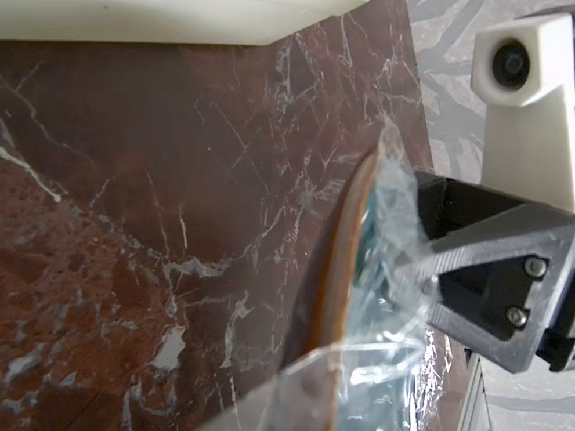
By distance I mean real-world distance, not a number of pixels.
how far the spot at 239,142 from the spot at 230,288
8.2 cm

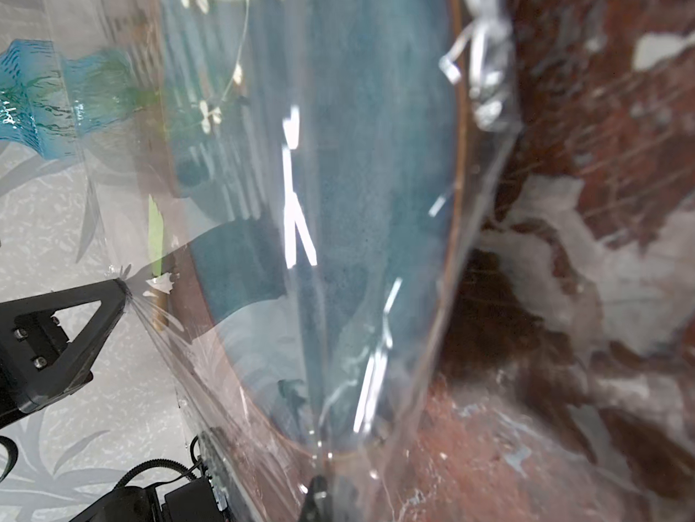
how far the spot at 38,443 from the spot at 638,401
79.5 cm

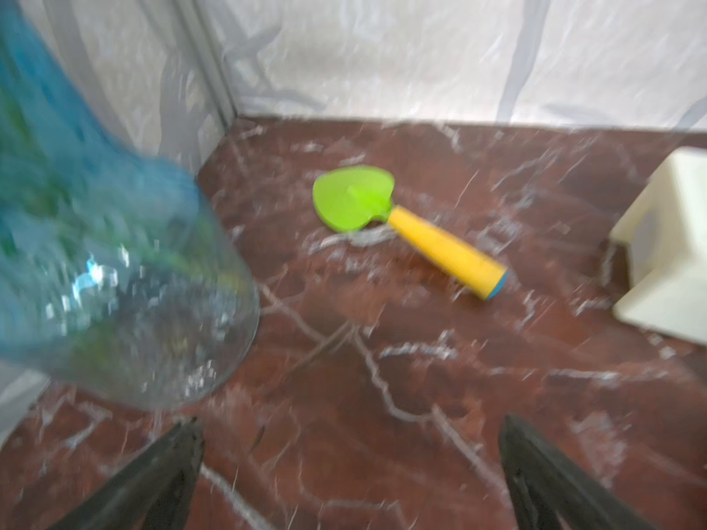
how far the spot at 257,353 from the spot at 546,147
36.2 cm

